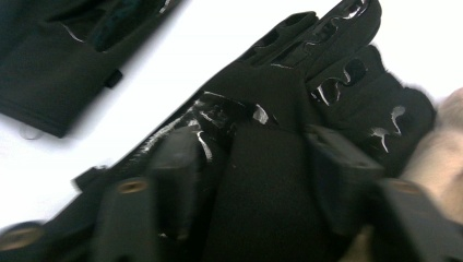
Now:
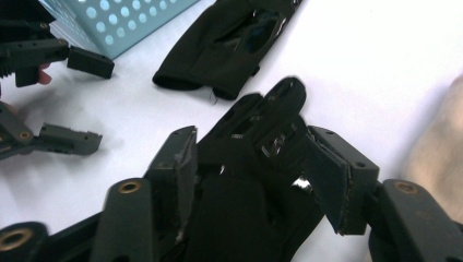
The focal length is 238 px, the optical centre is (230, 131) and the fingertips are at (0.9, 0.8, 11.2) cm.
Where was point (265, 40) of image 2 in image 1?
[134, 25]
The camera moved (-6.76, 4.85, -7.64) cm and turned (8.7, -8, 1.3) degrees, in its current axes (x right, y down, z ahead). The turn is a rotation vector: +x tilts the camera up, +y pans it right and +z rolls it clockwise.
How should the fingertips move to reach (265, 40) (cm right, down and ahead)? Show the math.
Match in image 1: (134, 25)
Lens distortion: small
Corrected for the turn = (134, 25) rotated by (-8.7, 8, -1.3) degrees = (173, 71)
Disparity in x = 173 - 265 = -92 px
Pixels from centre = 173 - 230 = -57 px
Depth = (focal length × move right - pixels from centre × move ahead) / disparity = (238 × (-6.76) - (-57) × (-7.64)) / (-92) = (-1608.88 - 435.48) / (-92) = -2044.36 / (-92) = 22.2 cm
Right of the camera = (x - centre x) × depth / focal length = (265 - 230) × 22.2 / 238 = 3.3 cm
Down from the camera = (y - centre y) × depth / focal length = (40 - 131) × 22.2 / 238 = -8.5 cm
Offset = (right, down, depth) - fingertips = (3.3, -8.5, 22.2) - (0.9, 0.8, 11.2) = (2.4, -9.3, 11.0) cm
If I closed now, would that point be between the fingertips? no
